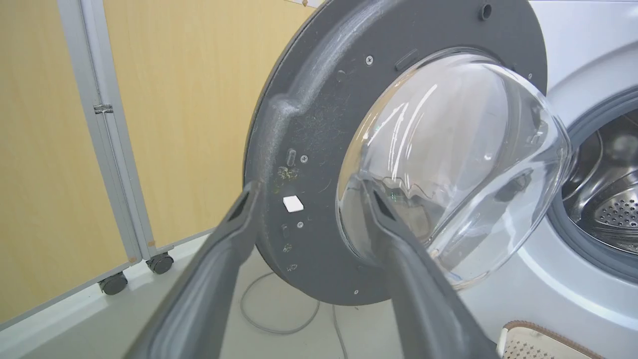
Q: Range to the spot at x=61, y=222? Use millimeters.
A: 501 mm
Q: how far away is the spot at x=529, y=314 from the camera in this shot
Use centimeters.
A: 49.3 cm
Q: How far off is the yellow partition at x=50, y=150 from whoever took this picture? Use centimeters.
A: 45.2 cm
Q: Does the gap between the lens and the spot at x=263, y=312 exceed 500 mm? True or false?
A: True
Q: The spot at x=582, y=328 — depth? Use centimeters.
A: 43.0 cm
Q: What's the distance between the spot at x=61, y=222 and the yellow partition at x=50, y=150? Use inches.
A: 6.4 in
